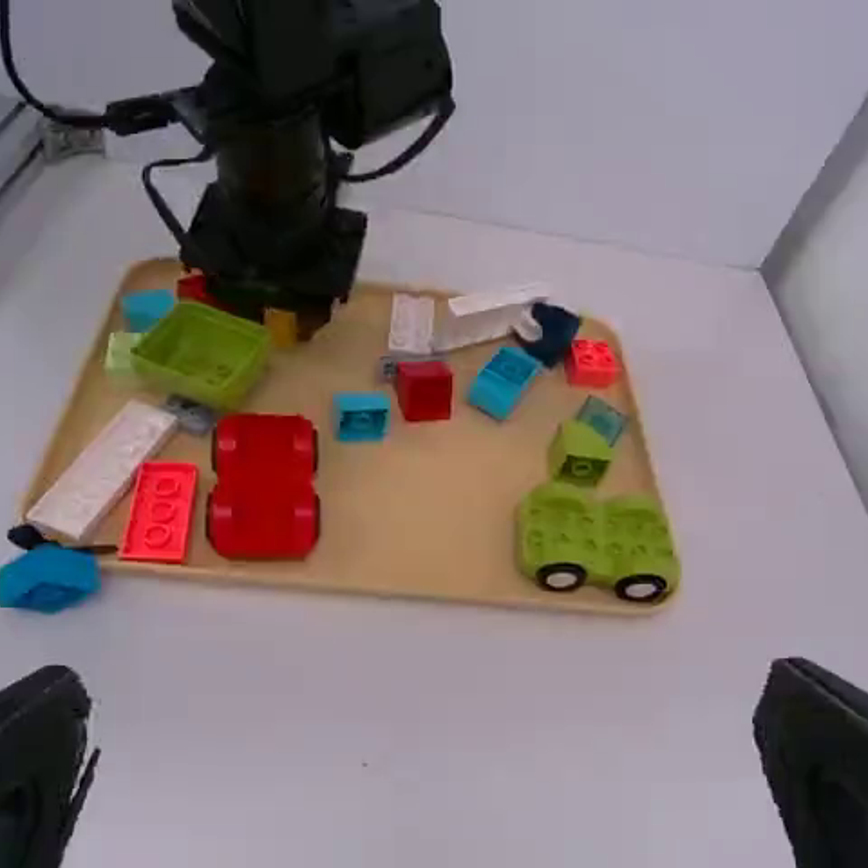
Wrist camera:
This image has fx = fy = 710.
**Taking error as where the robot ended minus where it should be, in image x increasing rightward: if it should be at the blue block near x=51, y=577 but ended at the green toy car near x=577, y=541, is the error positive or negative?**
Positive

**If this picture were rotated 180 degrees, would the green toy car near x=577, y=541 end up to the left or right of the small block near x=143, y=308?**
Left

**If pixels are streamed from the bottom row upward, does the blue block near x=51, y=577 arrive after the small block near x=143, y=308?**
No

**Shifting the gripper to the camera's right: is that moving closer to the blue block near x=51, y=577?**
No

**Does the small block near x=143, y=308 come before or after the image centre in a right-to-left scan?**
After

